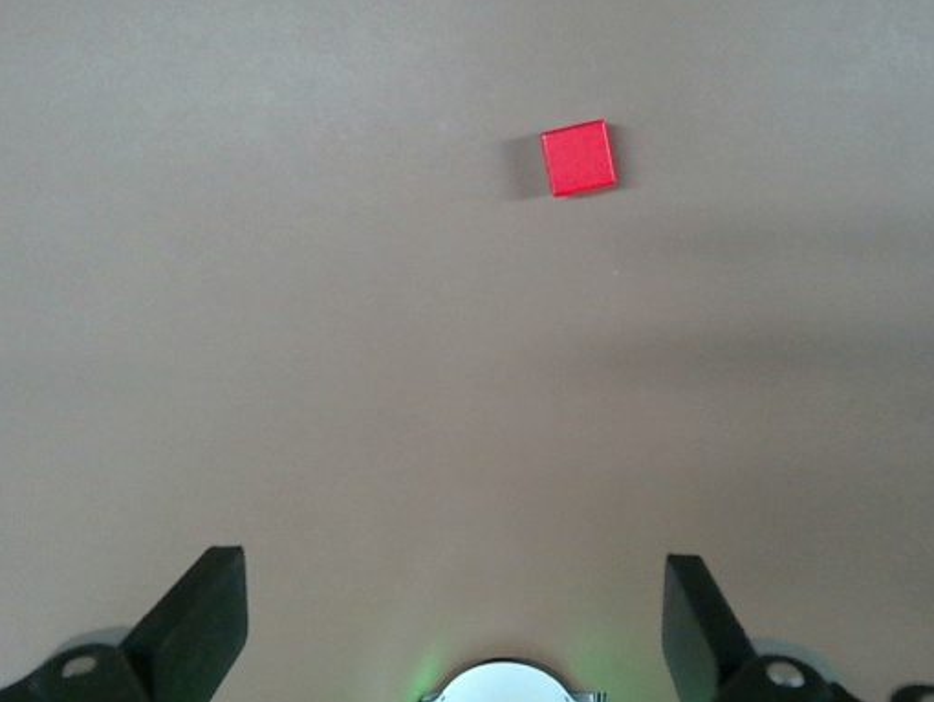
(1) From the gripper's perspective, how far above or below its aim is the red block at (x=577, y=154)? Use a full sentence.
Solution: To bring the jaws onto the red block at (x=577, y=154) vertically in the wrist view, the gripper should travel 161 millimeters up.
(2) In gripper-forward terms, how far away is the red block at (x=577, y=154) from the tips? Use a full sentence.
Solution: In the pointing direction, the distance still to close between the jaws and the red block at (x=577, y=154) is 396 millimeters.
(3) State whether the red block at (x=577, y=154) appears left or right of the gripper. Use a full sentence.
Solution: In the photo, the red block at (x=577, y=154) is found to the right of the gripper.
